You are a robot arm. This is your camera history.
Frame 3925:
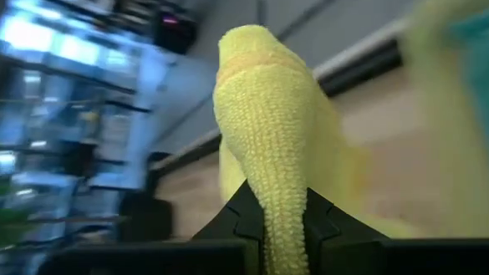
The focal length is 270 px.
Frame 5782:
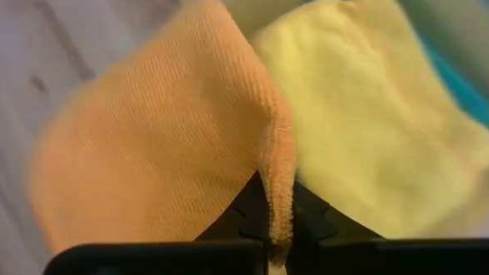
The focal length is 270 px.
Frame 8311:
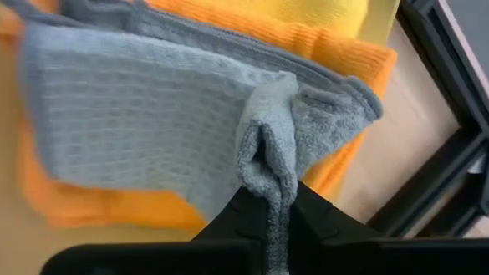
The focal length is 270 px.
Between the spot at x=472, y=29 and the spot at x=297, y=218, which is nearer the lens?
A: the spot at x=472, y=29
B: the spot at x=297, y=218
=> B: the spot at x=297, y=218
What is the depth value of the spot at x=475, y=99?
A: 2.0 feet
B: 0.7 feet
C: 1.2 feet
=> B: 0.7 feet
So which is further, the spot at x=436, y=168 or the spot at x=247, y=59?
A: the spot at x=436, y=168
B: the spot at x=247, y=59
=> A: the spot at x=436, y=168
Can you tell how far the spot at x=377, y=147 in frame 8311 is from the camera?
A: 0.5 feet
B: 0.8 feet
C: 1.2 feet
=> B: 0.8 feet
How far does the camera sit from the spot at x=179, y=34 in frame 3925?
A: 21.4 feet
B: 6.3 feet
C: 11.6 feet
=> C: 11.6 feet
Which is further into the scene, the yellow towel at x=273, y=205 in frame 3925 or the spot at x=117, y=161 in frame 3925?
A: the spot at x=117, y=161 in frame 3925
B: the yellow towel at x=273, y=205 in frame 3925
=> A: the spot at x=117, y=161 in frame 3925
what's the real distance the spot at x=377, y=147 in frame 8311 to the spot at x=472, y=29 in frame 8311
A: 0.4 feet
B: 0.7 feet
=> A: 0.4 feet
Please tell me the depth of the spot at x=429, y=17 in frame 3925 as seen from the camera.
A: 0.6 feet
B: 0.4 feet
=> A: 0.6 feet
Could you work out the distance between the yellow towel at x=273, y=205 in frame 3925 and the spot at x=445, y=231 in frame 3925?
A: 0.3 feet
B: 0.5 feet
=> B: 0.5 feet
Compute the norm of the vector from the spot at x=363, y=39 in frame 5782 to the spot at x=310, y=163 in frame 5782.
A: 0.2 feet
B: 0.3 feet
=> B: 0.3 feet
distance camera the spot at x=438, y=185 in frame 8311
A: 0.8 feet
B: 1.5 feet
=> A: 0.8 feet
